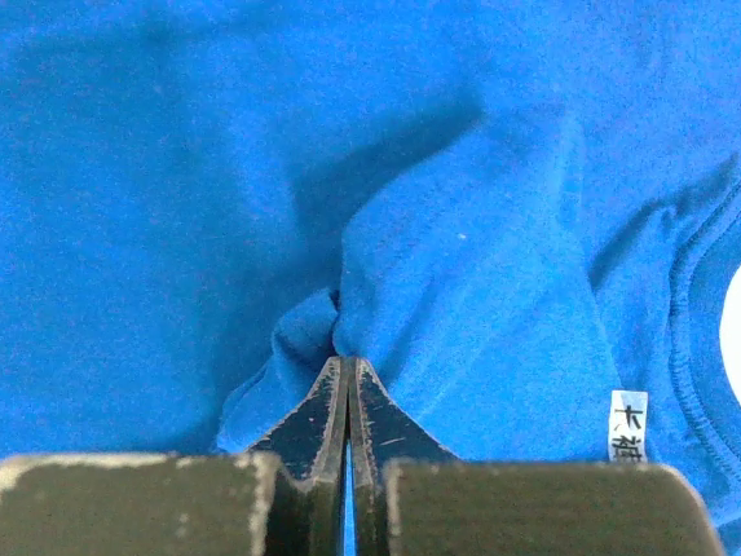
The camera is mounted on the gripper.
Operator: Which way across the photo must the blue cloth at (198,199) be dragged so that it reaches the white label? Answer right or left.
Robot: right
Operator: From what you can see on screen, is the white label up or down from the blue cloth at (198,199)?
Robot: down
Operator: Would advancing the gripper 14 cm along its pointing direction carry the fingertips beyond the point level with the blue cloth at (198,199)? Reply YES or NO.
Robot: YES
